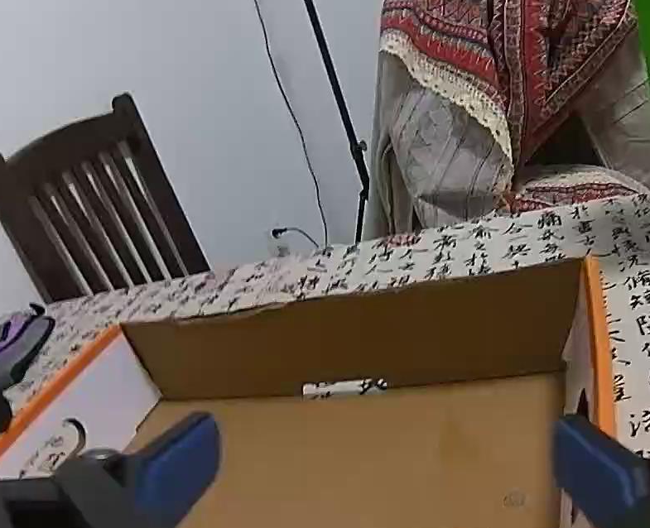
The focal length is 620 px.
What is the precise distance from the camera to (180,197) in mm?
1359

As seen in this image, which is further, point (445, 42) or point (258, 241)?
point (258, 241)

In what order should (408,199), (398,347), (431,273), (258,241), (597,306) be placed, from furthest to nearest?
(258,241), (408,199), (431,273), (398,347), (597,306)

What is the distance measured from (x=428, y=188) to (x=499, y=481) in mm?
771

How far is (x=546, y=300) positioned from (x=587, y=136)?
86.5cm

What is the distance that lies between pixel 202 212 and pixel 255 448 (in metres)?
1.111

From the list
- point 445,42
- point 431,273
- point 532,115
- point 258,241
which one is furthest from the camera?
point 258,241

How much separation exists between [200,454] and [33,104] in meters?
1.050

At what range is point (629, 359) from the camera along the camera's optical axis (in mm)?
316

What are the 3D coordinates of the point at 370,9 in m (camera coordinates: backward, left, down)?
(-1.627, -0.116, -0.715)

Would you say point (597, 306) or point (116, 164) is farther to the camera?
point (116, 164)

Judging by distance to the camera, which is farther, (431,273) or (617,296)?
(431,273)

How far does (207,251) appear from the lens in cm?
142.3

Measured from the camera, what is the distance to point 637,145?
1.002 meters

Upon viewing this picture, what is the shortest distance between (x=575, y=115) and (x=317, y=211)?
104.2 centimetres

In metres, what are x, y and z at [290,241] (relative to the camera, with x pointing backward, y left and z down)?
(-1.771, 0.100, -0.065)

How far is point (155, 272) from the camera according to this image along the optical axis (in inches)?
46.13

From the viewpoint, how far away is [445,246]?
0.546m

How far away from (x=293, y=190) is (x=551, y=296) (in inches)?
61.90

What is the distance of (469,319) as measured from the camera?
1.099 ft

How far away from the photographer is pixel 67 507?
79mm

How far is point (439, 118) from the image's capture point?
100.6cm

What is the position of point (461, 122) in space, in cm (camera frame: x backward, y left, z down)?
(-97.5, -22.1, -23.2)
